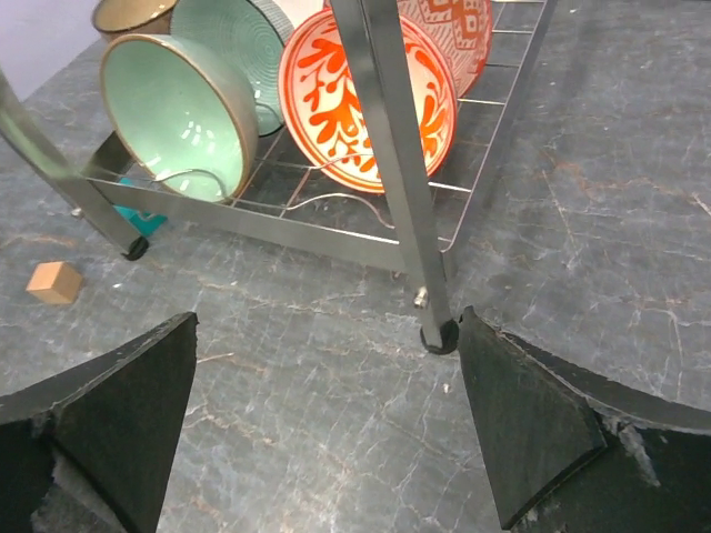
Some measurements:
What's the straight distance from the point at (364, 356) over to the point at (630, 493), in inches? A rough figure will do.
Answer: They're about 9 in apart.
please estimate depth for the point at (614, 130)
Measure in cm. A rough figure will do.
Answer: Roughly 35 cm from the viewpoint.
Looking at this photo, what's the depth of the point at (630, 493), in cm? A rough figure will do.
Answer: It's about 7 cm away.
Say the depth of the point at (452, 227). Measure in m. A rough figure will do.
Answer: Maybe 0.33 m.
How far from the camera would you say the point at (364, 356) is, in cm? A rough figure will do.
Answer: 30 cm, roughly.
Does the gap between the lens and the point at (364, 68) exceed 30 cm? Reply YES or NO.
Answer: NO.
